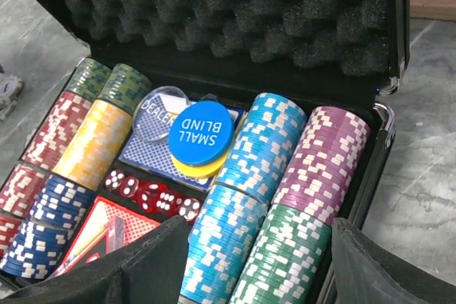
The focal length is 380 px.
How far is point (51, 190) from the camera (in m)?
0.28
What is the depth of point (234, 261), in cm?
22.2
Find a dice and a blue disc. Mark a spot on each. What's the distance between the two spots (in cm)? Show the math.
Dice: at (190, 206), depth ≈ 25.9 cm
Blue disc: at (202, 130), depth ≈ 26.4 cm
Offset in the image plane ≈ 5.4 cm
Depth offset = 26.4 - 25.9 = 0.5 cm
Straight-line distance = √(offset in the image plane² + depth offset²) = √(5.4² + 0.5²) = 5.4 cm
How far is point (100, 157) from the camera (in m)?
0.30
